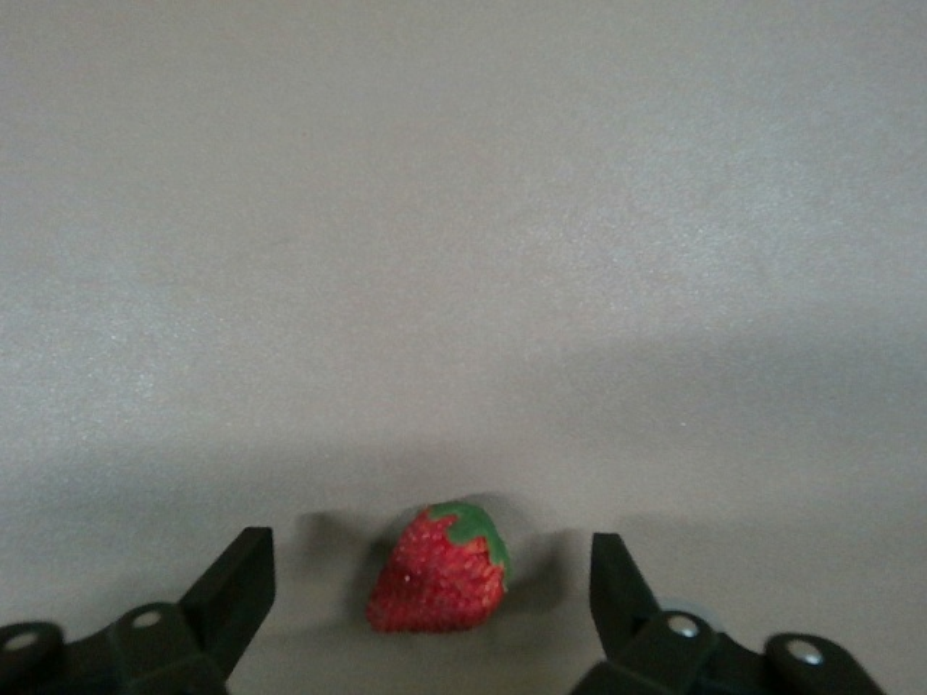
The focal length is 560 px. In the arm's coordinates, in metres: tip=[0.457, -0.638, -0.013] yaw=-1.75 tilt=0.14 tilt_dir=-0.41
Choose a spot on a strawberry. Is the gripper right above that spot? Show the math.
Strawberry: at (442, 578)
Going straight down, the gripper lands at: (432, 565)
Error right in the picture ≈ 0.003 m
Error up in the picture ≈ 0.006 m, ignoring height (the point only appears below the landing spot because of the viewpoint)
Picture right, in the arm's axes = (cos(yaw), sin(yaw)) = (cos(-1.75), sin(-1.75)) = (-0.178, -0.984)
Picture up, in the arm's axes = (-sin(yaw), cos(yaw)) = (0.984, -0.178)
Move = error right × picture right + error up × picture up = 0.003 × (-0.178, -0.984) + 0.006 × (0.984, -0.178) = (0.005, -0.004) m
Target = tip + move = (0.457, -0.638) + (0.005, -0.004) = (0.462, -0.642) m
Length of the move = √(0.005² + (-0.004)²) = 0.006 m
Lined up (within 0.02 m)? 0.006 < 0.02, so yes
